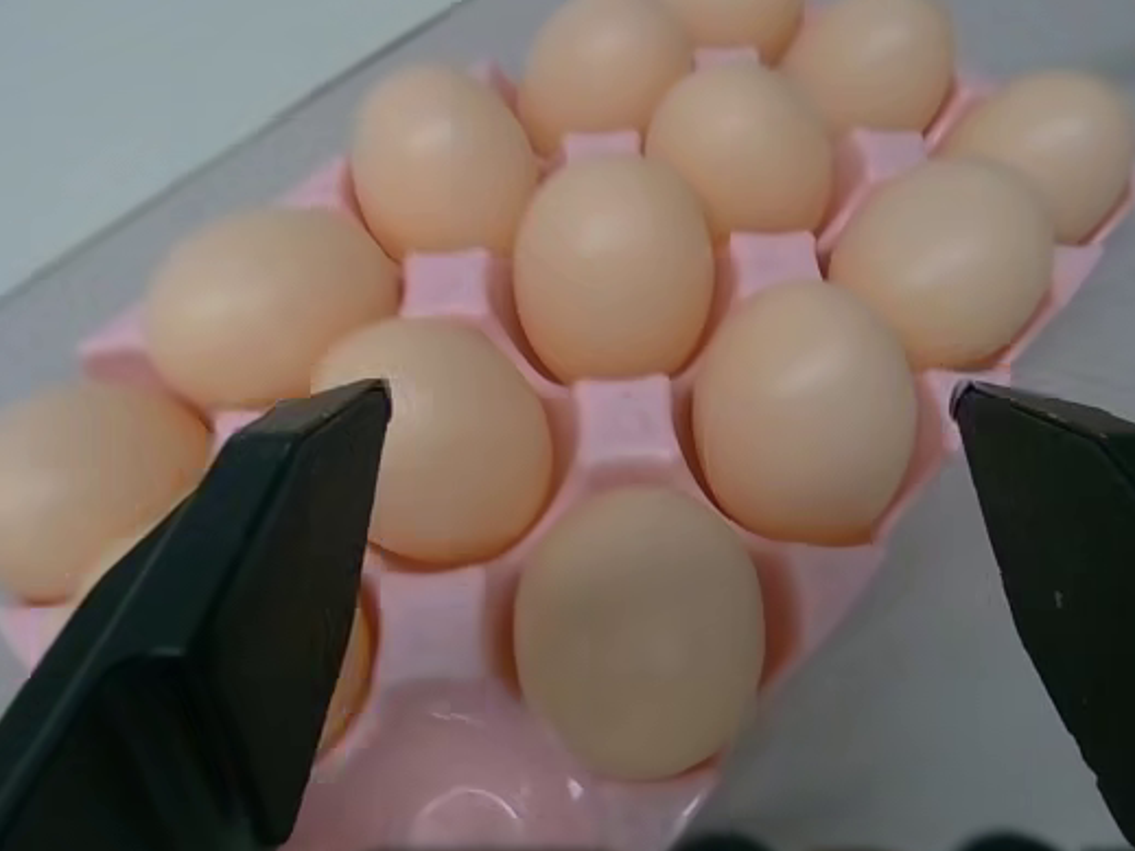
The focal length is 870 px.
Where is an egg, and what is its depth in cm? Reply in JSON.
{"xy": [637, 604], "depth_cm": 12.2}
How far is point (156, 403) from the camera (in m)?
0.147
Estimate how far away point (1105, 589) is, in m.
0.075
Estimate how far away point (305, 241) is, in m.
0.161
